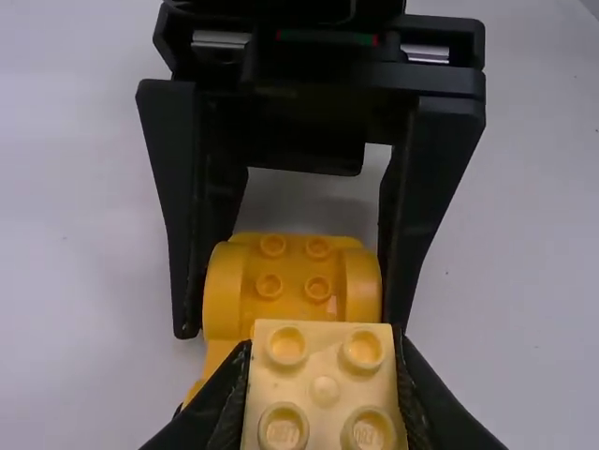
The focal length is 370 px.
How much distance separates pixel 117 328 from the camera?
132 mm

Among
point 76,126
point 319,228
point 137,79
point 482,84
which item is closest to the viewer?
point 482,84

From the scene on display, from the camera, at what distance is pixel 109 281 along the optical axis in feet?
0.467

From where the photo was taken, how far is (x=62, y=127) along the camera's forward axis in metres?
0.190

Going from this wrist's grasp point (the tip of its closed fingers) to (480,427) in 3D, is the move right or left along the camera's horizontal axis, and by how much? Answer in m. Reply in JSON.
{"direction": "right", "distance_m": 0.027}

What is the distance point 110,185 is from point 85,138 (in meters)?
0.038

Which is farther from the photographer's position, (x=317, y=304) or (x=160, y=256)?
(x=160, y=256)

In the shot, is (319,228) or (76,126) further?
(76,126)

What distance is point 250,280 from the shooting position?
12.2 cm

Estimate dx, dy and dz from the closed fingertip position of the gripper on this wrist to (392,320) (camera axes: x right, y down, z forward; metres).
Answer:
(0.026, -0.006, 0.019)

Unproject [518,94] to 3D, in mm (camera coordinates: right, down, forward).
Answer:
(148, -94, 254)

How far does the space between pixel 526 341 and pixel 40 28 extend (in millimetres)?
336

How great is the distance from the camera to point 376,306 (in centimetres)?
11.7

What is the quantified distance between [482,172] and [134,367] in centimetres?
19.1

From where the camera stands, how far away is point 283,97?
0.360ft

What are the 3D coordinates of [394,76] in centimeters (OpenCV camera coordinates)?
(2.4, -4.3, 10.2)

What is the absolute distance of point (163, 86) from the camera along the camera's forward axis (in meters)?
0.106

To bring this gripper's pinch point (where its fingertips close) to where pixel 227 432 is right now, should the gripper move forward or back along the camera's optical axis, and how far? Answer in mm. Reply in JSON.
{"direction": "back", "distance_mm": 24}

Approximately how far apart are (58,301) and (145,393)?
5.0 cm

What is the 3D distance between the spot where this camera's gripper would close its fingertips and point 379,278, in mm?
38

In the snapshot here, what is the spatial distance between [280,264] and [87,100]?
0.163 metres

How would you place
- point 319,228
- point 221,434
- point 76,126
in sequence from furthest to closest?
point 76,126
point 319,228
point 221,434

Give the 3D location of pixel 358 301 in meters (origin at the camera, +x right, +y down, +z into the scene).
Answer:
(0.016, 0.023, 0.117)

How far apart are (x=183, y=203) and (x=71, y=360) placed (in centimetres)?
6.9

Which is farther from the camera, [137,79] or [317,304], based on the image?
[137,79]

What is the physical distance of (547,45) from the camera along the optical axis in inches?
11.94

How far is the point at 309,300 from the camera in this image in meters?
0.120
